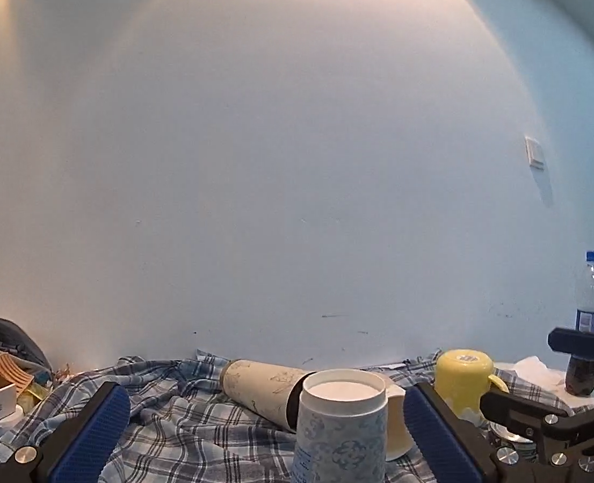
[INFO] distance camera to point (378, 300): 0.655 meters
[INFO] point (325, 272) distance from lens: 0.632 meters
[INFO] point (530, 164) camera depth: 0.805 meters
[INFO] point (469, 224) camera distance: 0.723 meters
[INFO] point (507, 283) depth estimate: 0.750 meters
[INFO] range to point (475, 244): 0.725 meters
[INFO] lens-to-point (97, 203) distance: 0.540 meters
